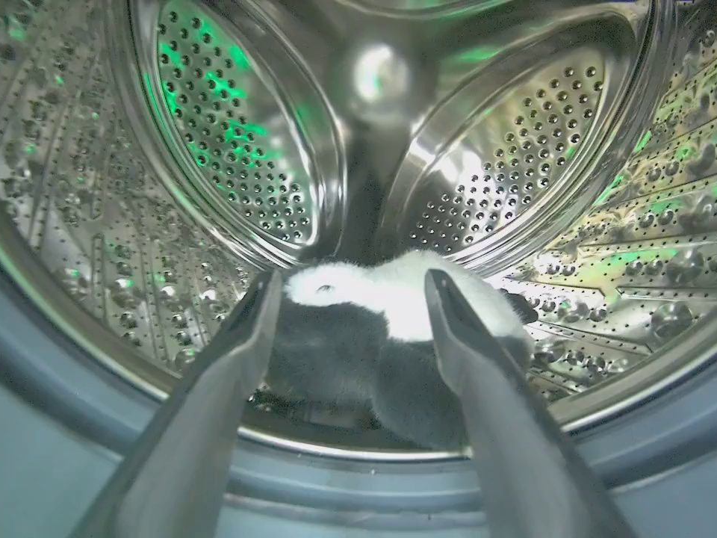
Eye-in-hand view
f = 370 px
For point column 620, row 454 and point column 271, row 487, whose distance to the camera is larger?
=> point column 271, row 487
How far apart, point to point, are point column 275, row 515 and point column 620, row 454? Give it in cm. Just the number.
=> 15.0
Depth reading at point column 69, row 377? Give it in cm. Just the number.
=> 14.7
